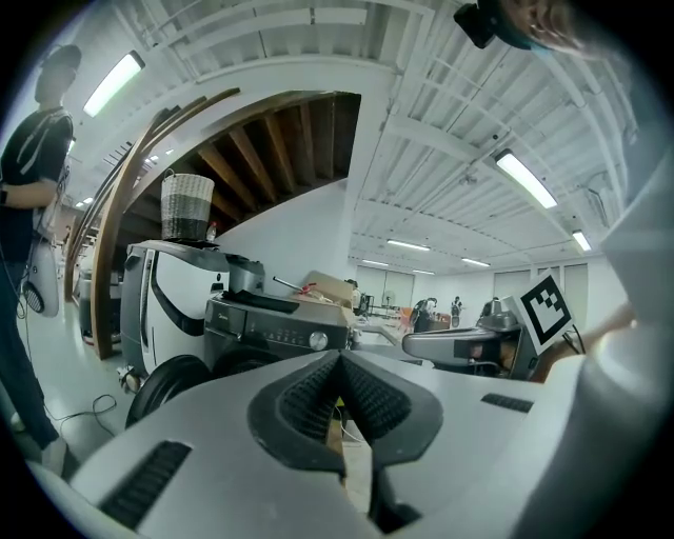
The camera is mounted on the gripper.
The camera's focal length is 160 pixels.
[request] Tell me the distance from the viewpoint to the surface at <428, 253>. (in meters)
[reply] roughly 4.73 m
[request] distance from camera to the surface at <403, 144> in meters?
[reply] roughly 1.42 m
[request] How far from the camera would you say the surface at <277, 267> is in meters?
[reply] roughly 2.00 m
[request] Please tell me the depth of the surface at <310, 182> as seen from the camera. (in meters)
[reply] roughly 1.94 m
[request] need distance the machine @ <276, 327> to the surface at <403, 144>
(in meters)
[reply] roughly 2.08 m
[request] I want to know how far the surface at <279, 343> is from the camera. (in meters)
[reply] roughly 0.54 m
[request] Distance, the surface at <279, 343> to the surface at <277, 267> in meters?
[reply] roughly 1.60 m
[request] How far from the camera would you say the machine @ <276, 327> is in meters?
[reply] roughly 0.54 m
